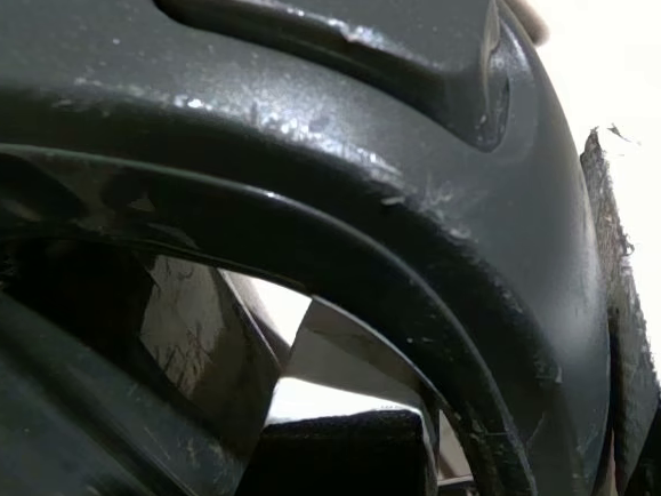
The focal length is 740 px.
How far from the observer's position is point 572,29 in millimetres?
501

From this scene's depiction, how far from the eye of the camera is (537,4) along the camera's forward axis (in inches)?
20.06

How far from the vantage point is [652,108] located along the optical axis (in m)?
0.475

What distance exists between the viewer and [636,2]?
1.711 feet
